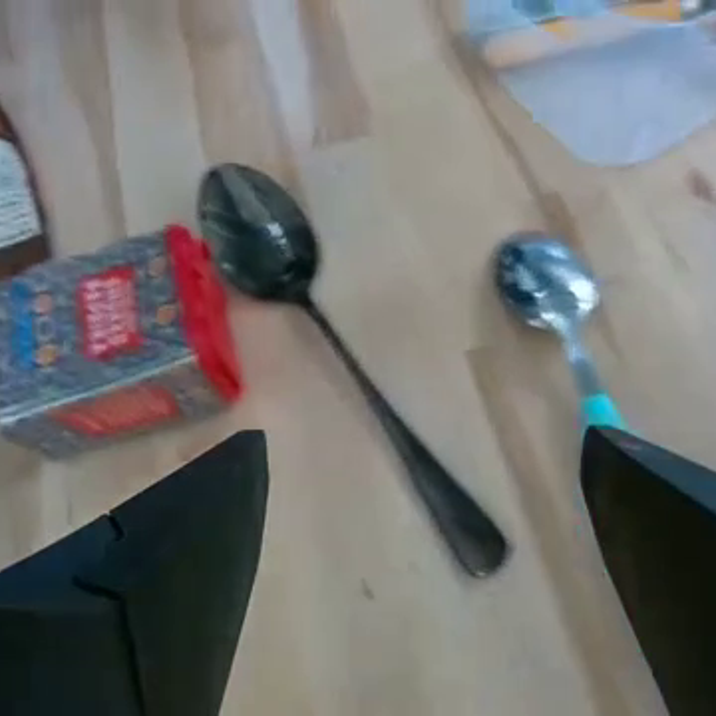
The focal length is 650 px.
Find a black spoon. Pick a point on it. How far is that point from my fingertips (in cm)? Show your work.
Where the fingertips would meet: pixel (441, 464), depth ≈ 10.9 cm
Black spoon: pixel (255, 225), depth ≈ 27.2 cm
Forward = object depth − fingertip depth = 27.2 − 10.9 = 16.3 cm
Right of the fingertips ≈ -6.2 cm
Down from the fingertips ≈ -7.2 cm
Total distance = √(forward² + right² + down²) = √(16.3² + (-6.2)² + (-7.2)²) = 18.9 cm
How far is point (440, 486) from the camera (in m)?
0.239
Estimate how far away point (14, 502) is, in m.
0.254
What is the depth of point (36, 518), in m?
0.250
